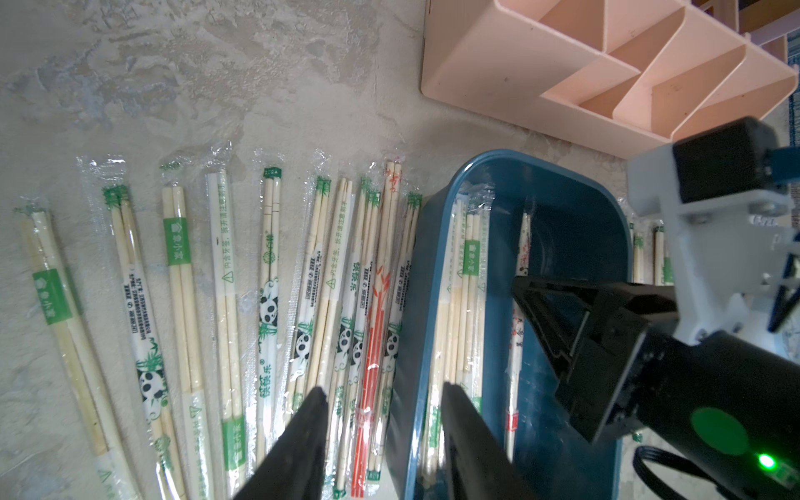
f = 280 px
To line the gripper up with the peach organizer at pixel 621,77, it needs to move 186 millimetres to the right.
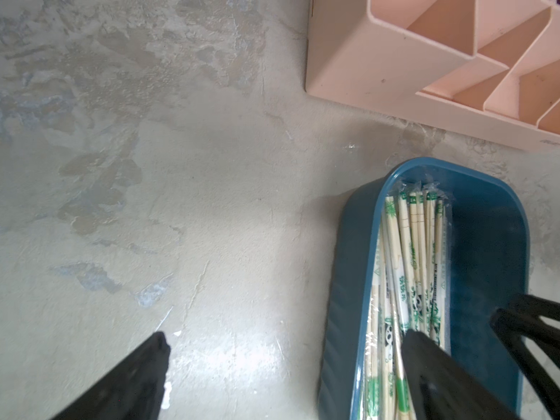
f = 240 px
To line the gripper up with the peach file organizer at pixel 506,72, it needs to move 182 millimetres to the right.
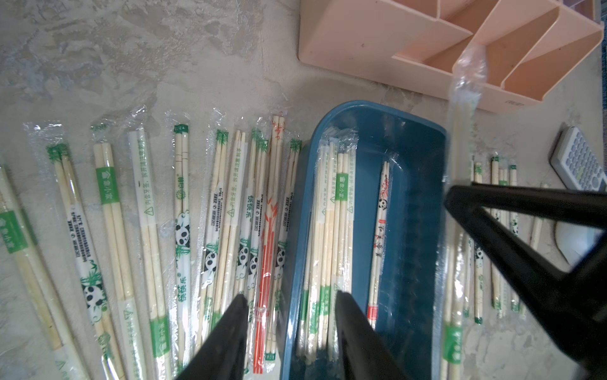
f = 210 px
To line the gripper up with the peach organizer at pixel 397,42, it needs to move 88 millimetres to the right.
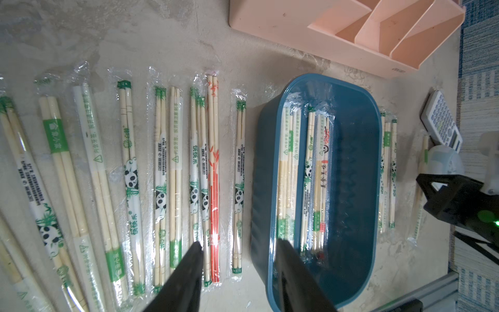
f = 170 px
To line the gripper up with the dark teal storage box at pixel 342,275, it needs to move 136 millimetres to the right.
